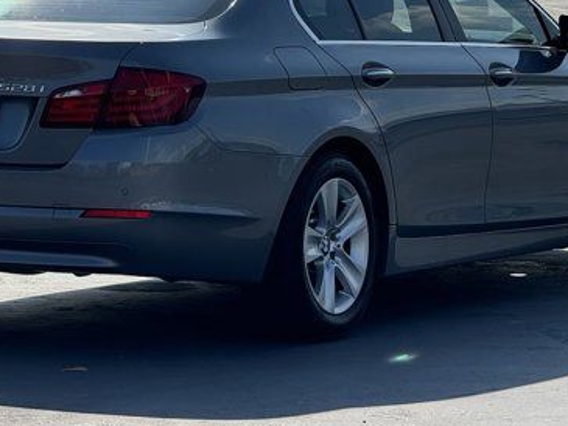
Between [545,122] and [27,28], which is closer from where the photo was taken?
[27,28]

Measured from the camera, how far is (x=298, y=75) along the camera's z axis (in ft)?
27.4

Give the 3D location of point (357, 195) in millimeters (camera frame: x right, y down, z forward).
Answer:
(259, -63, 8609)

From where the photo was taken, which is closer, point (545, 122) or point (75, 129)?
point (75, 129)

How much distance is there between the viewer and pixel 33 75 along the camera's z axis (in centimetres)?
794

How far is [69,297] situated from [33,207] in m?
1.77

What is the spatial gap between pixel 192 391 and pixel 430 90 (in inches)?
74.0

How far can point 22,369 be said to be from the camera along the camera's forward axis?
315 inches

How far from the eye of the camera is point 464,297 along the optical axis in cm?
982

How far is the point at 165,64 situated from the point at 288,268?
865 millimetres

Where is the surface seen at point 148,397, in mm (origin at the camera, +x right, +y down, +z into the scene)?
(-420, 573, 7547)

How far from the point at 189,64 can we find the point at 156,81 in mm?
139

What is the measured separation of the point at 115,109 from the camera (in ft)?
25.8

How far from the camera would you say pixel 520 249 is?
379 inches

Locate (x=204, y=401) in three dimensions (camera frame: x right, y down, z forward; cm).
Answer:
(-24, 58, 750)

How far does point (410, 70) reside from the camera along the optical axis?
895 cm

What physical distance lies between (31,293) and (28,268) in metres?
1.79

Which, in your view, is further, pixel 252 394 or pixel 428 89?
pixel 428 89

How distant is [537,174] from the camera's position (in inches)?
379

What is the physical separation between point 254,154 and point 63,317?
1365mm

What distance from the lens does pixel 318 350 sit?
27.7ft
